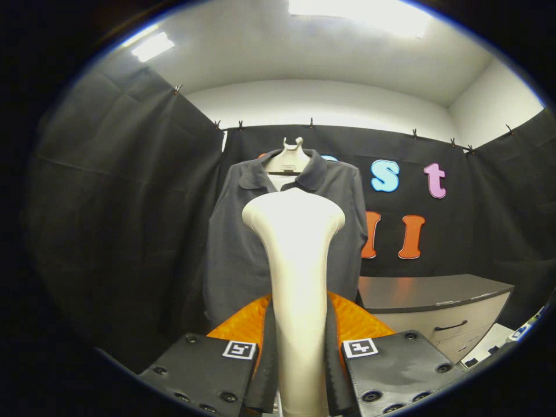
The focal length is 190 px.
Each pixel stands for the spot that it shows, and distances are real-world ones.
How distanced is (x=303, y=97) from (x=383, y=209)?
1915 mm

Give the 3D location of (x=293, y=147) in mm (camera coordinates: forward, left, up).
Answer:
(602, -46, 234)

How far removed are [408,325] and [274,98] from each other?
8.857 feet

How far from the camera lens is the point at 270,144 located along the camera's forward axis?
1399mm

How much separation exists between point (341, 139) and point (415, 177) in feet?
2.108

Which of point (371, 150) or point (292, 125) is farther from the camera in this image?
point (292, 125)

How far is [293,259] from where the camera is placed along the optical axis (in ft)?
0.392

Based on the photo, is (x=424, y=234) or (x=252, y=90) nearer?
(x=424, y=234)

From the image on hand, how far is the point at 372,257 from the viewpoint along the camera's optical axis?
1091mm

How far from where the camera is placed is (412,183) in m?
1.094

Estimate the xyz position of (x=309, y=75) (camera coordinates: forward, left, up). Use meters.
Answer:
(1.991, -0.348, 2.151)

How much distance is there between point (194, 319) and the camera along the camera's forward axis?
101.9 centimetres

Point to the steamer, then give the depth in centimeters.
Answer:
(297, 255), 12.1 centimeters

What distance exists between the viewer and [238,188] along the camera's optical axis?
57.9 centimetres

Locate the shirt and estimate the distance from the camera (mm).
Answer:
(233, 249), 519 mm

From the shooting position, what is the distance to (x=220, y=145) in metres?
1.487

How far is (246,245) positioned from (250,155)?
1101mm

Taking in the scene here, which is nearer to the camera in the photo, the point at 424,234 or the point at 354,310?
the point at 354,310

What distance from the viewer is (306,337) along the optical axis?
8.4 cm
